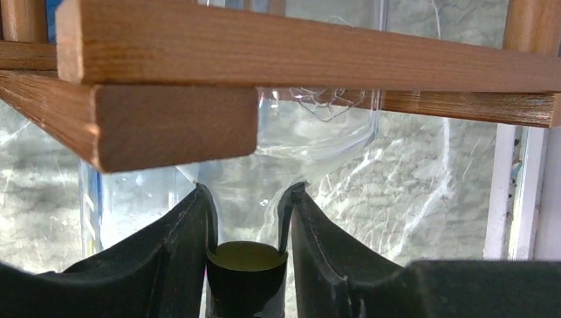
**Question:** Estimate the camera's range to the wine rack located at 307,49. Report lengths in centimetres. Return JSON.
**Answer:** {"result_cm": 4.9}

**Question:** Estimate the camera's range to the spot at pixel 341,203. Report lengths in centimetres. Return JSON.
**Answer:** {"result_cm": 28.0}

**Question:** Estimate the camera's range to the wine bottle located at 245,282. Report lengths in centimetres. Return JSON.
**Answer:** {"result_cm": 11.8}

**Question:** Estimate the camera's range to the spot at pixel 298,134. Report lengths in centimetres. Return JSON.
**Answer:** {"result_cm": 13.9}

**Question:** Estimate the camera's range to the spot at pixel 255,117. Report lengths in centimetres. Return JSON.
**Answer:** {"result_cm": 4.7}

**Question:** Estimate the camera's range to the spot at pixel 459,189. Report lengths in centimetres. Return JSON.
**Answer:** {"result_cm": 26.9}

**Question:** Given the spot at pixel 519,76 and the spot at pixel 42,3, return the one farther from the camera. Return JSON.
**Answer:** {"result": "spot at pixel 42,3"}

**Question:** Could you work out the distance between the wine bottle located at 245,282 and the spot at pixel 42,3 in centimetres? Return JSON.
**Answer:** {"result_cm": 11.2}

